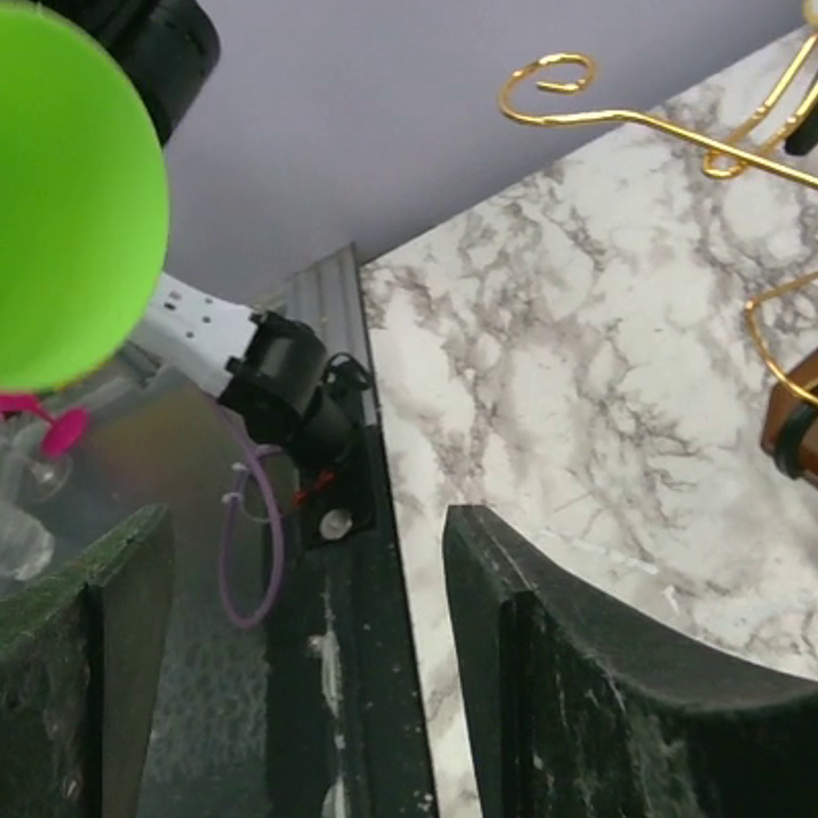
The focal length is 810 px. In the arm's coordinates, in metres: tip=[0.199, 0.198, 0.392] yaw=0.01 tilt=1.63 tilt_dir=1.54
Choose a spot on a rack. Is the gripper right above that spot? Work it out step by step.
Rack: at (794, 125)
Where the gripper would land: below the image
Gap right in the image ≈ 0.144 m
Gap up in the image ≈ 0.195 m
Image right, in the arm's axes = (cos(yaw), sin(yaw)) = (cos(0.01), sin(0.01)) = (1.000, 0.010)
Image up, in the arm's axes = (-sin(yaw), cos(yaw)) = (-0.010, 1.000)
Move = gap right × image right + gap up × image up = 0.144 × (1.000, 0.010) + 0.195 × (-0.010, 1.000) = (0.142, 0.196) m
Goal = tip + move = (0.199, 0.198) + (0.142, 0.196) = (0.341, 0.394) m
Length of the move = √(0.142² + 0.196²) = 0.242 m
Lined up (within 0.02 m)? 0.242 ≥ 0.02, so no
